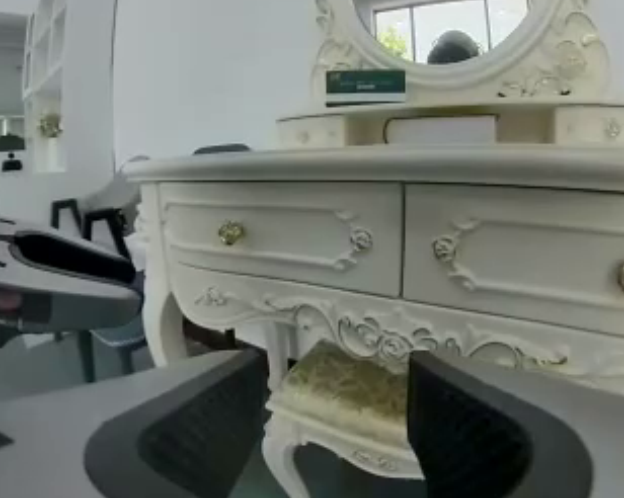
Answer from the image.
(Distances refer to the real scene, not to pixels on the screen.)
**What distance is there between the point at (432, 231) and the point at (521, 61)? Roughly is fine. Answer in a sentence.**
I get 17 in.

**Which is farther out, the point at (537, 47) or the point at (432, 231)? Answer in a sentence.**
The point at (537, 47) is further away.

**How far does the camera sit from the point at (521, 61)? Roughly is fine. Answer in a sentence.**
The camera is 16 in from the point at (521, 61).

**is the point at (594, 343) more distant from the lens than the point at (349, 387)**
no

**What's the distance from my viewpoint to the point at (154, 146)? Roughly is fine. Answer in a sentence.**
The depth is 39 in.

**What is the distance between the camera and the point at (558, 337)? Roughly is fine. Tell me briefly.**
Maybe 9 in.

